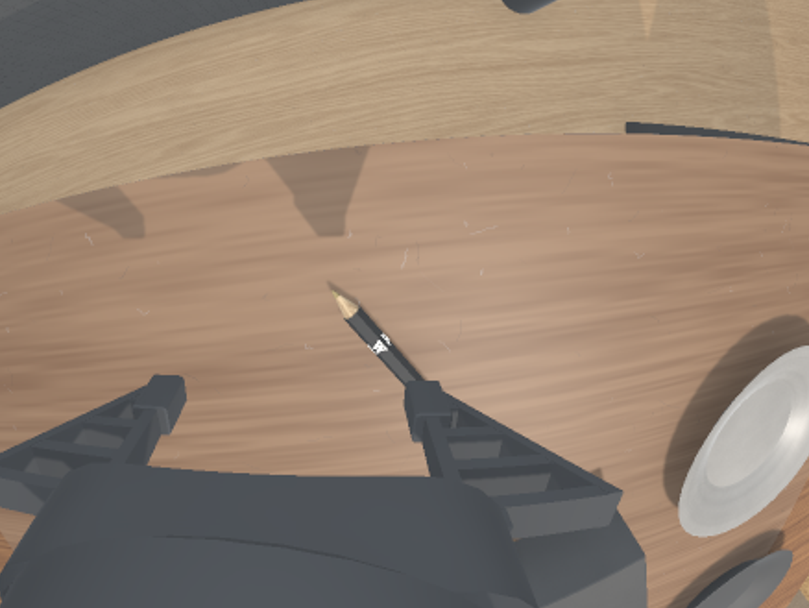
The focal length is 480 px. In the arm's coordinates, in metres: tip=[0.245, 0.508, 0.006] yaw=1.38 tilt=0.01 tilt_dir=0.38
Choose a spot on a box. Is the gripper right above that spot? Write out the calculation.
Box: pixel (584, 595)
Where the gripper would land: (303, 314)
Offset right in the image ≈ 0.137 m
Offset up in the image ≈ -0.131 m
Image right, in the arm's axes = (cos(yaw), sin(yaw)) = (cos(1.38), sin(1.38)) = (0.190, 0.982)
Image up, in the arm's axes = (-sin(yaw), cos(yaw)) = (-0.982, 0.190)
Move = offset right × image right + offset up × image up = 0.137 × (0.190, 0.982) + (-0.131) × (-0.982, 0.190) = (0.155, 0.110) m
Target = tip + move = (0.245, 0.508) + (0.155, 0.110) = (0.400, 0.618) m
Length of the move = √(0.155² + 0.110²) = 0.190 m
Lined up (within 0.02 m)? 0.190 ≥ 0.02, so no
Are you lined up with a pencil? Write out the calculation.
Pencil: pixel (377, 340)
Where the gripper would land: (303, 314)
Offset right in the image ≈ 0.028 m
Offset up in the image ≈ -0.007 m
Image right, in the arm's axes = (cos(yaw), sin(yaw)) = (cos(1.38), sin(1.38)) = (0.190, 0.982)
Image up, in the arm's axes = (-sin(yaw), cos(yaw)) = (-0.982, 0.190)
Move = offset right × image right + offset up × image up = 0.028 × (0.190, 0.982) + (-0.007) × (-0.982, 0.190) = (0.012, 0.026) m
Target = tip + move = (0.245, 0.508) + (0.012, 0.026) = (0.257, 0.534) m
Length of the move = √(0.012² + 0.026²) = 0.029 m
Lined up (within 0.02 m)? 0.029 ≥ 0.02, so no
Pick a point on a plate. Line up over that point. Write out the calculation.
Plate: pixel (758, 442)
Where the gripper would land: (303, 314)
Offset right in the image ≈ 0.281 m
Offset up in the image ≈ -0.084 m
Image right, in the arm's axes = (cos(yaw), sin(yaw)) = (cos(1.38), sin(1.38)) = (0.190, 0.982)
Image up, in the arm's axes = (-sin(yaw), cos(yaw)) = (-0.982, 0.190)
Move = offset right × image right + offset up × image up = 0.281 × (0.190, 0.982) + (-0.084) × (-0.982, 0.190) = (0.136, 0.260) m
Target = tip + move = (0.245, 0.508) + (0.136, 0.260) = (0.381, 0.768) m
Length of the move = √(0.136² + 0.260²) = 0.293 m
Lined up to begin with (within 0.02 m)? 0.293 ≥ 0.02, so no
